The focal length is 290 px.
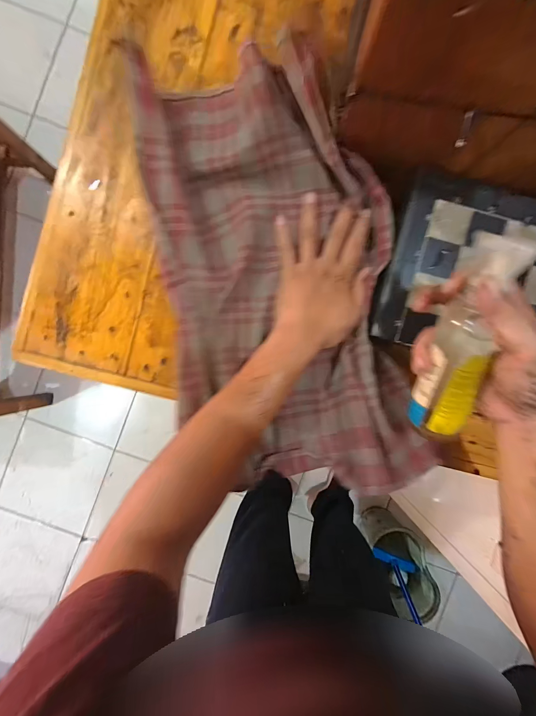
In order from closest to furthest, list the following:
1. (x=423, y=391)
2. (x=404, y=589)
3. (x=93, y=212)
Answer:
1. (x=423, y=391)
2. (x=93, y=212)
3. (x=404, y=589)

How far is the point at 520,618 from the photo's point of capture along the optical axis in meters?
0.28

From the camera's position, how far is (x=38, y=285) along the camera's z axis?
1.149ft

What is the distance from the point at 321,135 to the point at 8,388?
1.43m

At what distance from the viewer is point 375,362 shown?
1.093ft

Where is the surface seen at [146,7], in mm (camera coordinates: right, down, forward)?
(-145, -419, 349)

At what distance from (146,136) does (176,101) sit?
84 mm

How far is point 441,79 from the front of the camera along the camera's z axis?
0.22m

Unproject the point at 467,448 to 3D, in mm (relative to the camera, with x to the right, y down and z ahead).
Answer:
(246, 112, 358)

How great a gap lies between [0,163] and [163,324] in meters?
1.27

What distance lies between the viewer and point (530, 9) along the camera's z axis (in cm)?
17.1

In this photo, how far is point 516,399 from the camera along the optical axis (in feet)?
0.72

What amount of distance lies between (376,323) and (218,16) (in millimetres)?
410

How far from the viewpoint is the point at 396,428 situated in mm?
337

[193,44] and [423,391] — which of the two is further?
[193,44]

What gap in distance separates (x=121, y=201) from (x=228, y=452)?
32.3 centimetres

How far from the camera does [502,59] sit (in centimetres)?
19.9

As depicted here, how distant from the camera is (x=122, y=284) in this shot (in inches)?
13.88

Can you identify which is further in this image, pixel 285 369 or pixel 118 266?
pixel 118 266

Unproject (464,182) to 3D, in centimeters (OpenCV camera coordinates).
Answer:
(20.6, -18.3, 30.3)

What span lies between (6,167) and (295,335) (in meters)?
1.41

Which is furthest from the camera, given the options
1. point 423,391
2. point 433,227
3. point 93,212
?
point 93,212
